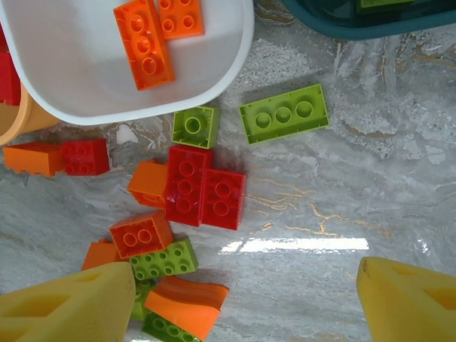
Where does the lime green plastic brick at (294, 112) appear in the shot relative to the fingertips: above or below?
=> In the shot, the lime green plastic brick at (294, 112) is above the fingertips.
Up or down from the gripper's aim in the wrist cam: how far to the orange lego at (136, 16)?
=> 0.077 m up relative to the gripper axis.
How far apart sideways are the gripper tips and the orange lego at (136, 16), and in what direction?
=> 0.080 m left, more or less.
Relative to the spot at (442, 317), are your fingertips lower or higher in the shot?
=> The fingertips are higher in the shot.
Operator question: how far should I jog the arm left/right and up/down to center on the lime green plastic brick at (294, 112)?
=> Adjust 0.039 m right and 0.010 m up.
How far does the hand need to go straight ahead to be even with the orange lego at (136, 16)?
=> 0.178 m forward.
